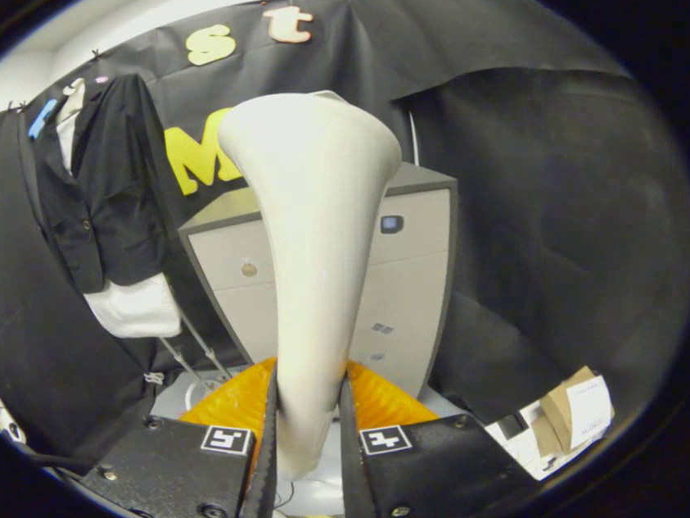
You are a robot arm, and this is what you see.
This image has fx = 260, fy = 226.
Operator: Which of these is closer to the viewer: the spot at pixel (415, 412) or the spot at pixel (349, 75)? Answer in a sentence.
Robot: Between the spot at pixel (415, 412) and the spot at pixel (349, 75), the lens is nearest to the spot at pixel (415, 412).
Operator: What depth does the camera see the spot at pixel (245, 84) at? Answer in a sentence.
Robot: The distance between the lens and the spot at pixel (245, 84) is 43.5 cm.
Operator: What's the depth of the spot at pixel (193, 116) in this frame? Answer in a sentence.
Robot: By my estimate, the spot at pixel (193, 116) is 43.7 cm from the camera.
